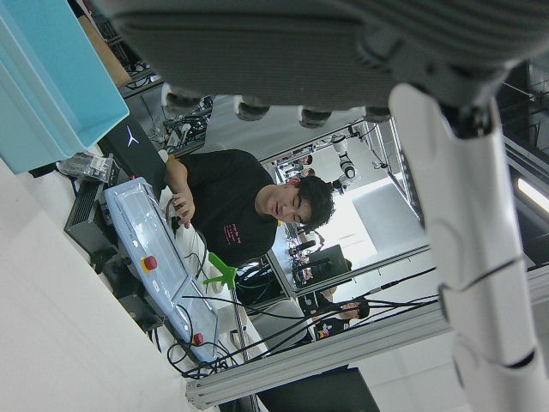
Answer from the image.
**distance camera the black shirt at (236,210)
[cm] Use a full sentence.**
The black shirt at (236,210) is at a depth of 159.8 centimeters.

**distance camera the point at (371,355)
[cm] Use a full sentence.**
The estimated depth of the point at (371,355) from the camera is 80.2 centimeters.

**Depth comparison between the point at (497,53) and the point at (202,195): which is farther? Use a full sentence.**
Of the point at (497,53) and the point at (202,195), the more remote from the camera is the point at (202,195).

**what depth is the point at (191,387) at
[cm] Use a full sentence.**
The z-distance from the camera to the point at (191,387) is 84.7 centimeters.

